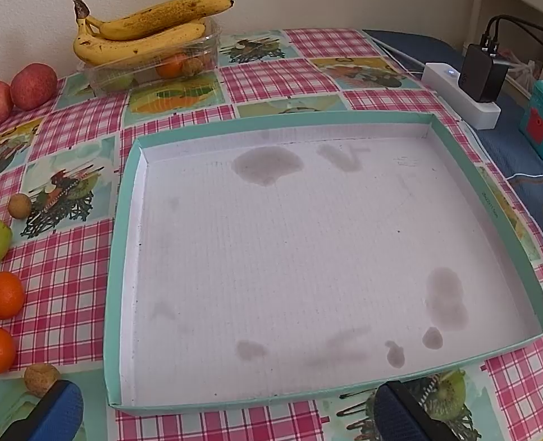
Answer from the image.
Prompt: Straight-line distance, the shallow teal-rimmed white tray @ [121, 258] to the power strip @ [460, 101]? I need it in cm. No need to be exact. Spell it out.
Response: Forty-one centimetres

Prompt: Please verify whether the lens is less than 20 centimetres from the point at [374, 83].
Response: No

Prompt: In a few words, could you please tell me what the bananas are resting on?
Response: On the clear plastic container.

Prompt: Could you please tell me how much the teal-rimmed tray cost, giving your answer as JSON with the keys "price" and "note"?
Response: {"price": null, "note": "The price of the tray can't be told from the photo."}

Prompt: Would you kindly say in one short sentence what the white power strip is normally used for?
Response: It is normally used to supply electricity to devices plugged into it.

Prompt: Need to know the nearer one: the shallow teal-rimmed white tray @ [121, 258] or the power strip @ [460, 101].
Response: The shallow teal-rimmed white tray

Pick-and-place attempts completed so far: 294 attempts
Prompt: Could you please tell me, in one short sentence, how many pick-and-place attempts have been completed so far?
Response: So far, 294 attempts have been completed.

